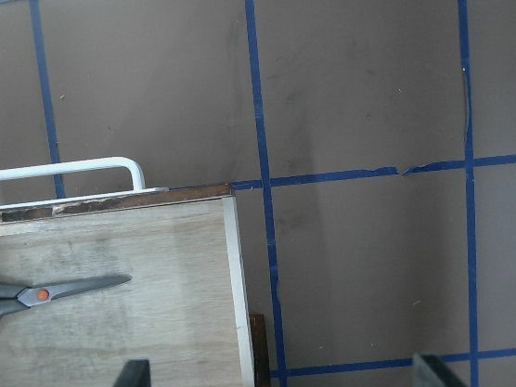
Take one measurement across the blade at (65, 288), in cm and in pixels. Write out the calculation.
Actual span ≈ 9.4 cm
Opposite edges: (19, 300), (118, 275)
Span in pixels = √((118 - 19)² + (300 - 275)²) = 102 px
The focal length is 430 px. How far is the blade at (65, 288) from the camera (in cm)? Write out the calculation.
Depth = focal length × actual span / span in pixels = 430 × 9.4 / 102 = 39.6 cm
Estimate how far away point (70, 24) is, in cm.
48.3
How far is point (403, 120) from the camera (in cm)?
49.0
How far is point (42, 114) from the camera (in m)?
0.496
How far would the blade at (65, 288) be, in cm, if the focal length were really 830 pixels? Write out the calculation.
Depth = focal length × actual span / span in pixels = 830 × 9.4 / 102 = 76.5 cm
